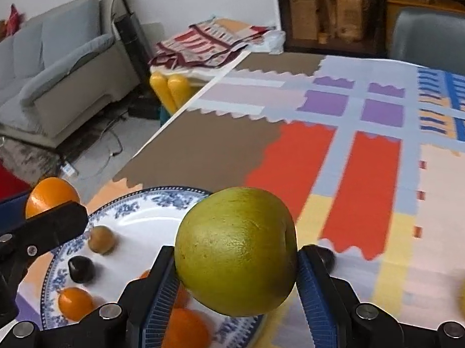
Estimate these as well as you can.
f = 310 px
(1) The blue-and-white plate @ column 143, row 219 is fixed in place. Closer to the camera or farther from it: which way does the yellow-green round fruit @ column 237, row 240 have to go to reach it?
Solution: Farther
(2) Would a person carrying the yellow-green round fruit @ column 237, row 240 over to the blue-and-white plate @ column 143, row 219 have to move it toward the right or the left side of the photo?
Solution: Left
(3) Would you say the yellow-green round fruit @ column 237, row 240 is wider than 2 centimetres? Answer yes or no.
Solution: Yes
